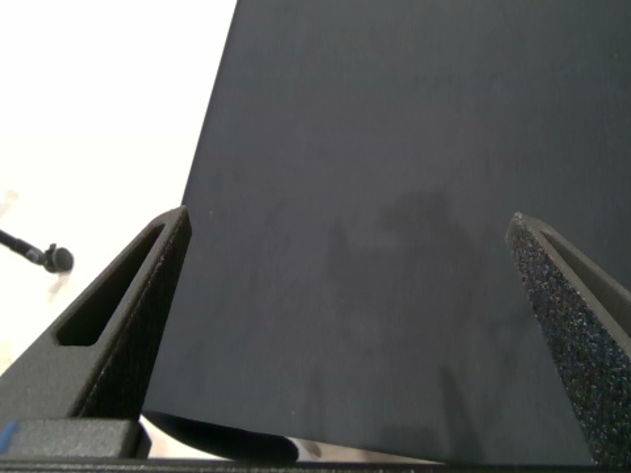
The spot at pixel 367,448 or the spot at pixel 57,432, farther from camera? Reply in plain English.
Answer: Of the spot at pixel 367,448 and the spot at pixel 57,432, the more remote from the camera is the spot at pixel 367,448.
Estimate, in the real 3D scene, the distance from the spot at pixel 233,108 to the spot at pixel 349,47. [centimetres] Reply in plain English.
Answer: The spot at pixel 233,108 and the spot at pixel 349,47 are 14.2 cm apart.
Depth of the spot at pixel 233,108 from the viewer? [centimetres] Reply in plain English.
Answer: The distance from the camera to the spot at pixel 233,108 is 46.9 cm.
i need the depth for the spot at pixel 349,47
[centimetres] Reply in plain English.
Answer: In this image, the depth of the spot at pixel 349,47 is roughly 46.2 cm.
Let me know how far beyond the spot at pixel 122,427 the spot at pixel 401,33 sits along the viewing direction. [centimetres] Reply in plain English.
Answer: Behind the spot at pixel 122,427, at a greater camera distance, sits the spot at pixel 401,33, by 39.1 cm.
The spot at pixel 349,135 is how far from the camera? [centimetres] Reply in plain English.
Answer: The camera sees the spot at pixel 349,135 at a depth of 42.5 cm.
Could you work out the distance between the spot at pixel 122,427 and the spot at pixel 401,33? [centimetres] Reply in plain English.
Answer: The Euclidean distance from the spot at pixel 122,427 to the spot at pixel 401,33 measures 47.7 cm.
